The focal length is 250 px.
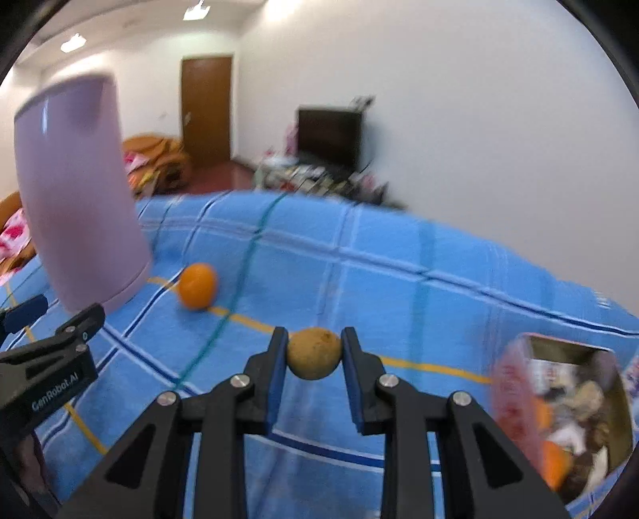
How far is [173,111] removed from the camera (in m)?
2.88

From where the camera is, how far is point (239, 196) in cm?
24.7

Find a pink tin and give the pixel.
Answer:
(559,419)

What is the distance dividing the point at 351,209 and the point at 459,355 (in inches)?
6.43

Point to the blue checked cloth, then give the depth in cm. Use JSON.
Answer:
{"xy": [399, 280], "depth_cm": 19.7}

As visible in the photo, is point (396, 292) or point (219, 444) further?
point (396, 292)

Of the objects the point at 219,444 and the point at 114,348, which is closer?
the point at 219,444

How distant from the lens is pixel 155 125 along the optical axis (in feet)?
9.24

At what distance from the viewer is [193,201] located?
258mm

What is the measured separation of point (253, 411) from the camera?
6.7cm

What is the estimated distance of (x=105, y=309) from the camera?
170 millimetres

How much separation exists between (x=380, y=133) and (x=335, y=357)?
5.418 feet

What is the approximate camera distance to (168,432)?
0.164ft

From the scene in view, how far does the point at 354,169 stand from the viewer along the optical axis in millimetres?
1514

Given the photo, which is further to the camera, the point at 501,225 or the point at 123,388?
the point at 501,225

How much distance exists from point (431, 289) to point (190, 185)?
3.53m

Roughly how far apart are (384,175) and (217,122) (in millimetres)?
3466

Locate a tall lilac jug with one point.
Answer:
[80,200]

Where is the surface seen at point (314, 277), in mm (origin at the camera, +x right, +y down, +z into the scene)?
(2, 4, 204)

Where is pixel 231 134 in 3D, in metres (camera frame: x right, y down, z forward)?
(-1.442, -2.474, 3.700)
